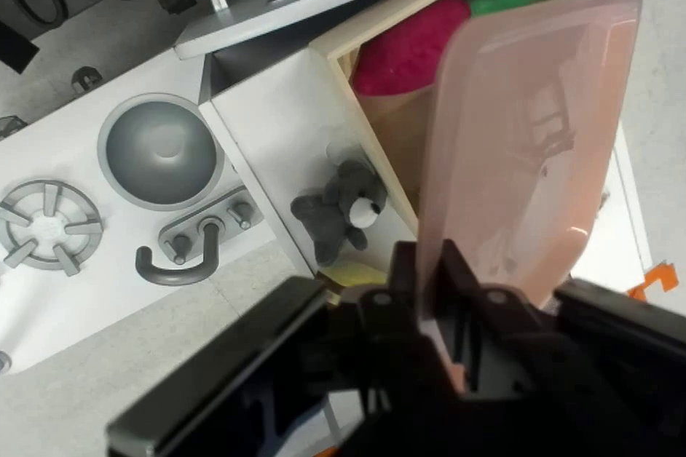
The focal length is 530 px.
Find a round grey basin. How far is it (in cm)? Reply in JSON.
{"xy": [161, 159], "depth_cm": 73.8}
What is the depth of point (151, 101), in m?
0.685
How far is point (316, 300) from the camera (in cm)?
12.1
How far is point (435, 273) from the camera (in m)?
0.159
